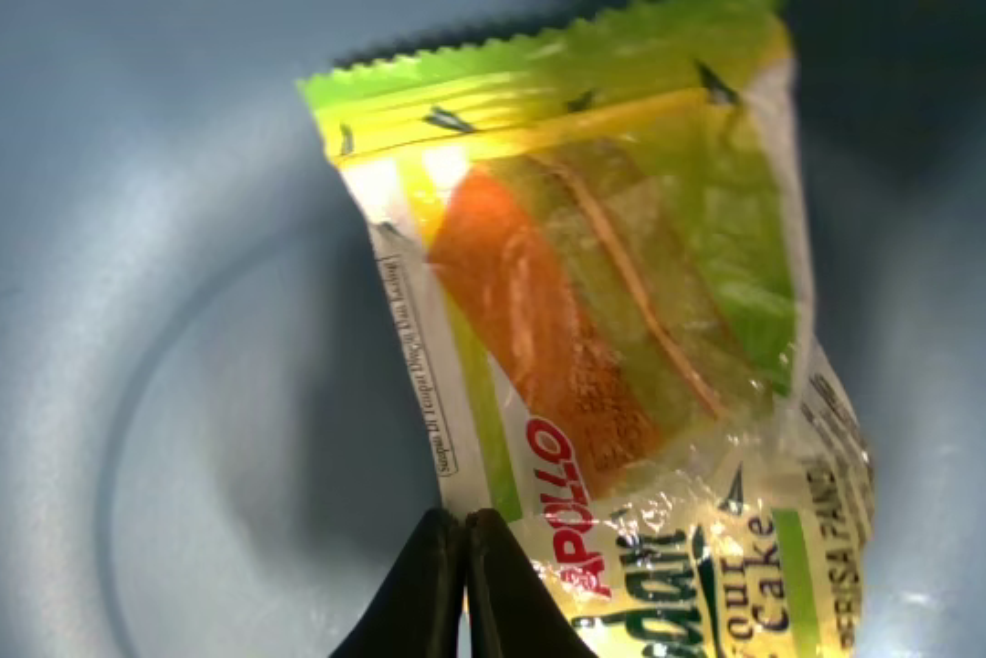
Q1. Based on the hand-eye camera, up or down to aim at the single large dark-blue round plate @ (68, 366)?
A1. Up.

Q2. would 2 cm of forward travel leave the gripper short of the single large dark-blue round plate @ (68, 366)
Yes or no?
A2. No.

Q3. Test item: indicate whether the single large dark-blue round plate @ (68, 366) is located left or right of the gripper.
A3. Left.

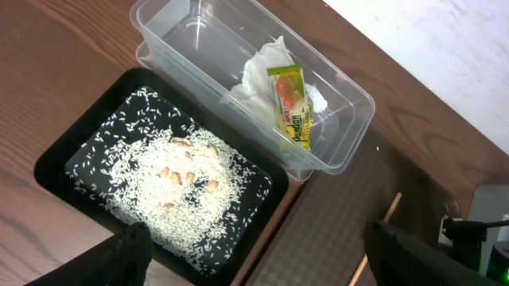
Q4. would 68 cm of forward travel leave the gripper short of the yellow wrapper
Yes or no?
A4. No.

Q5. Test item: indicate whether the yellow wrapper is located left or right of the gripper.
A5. Right.

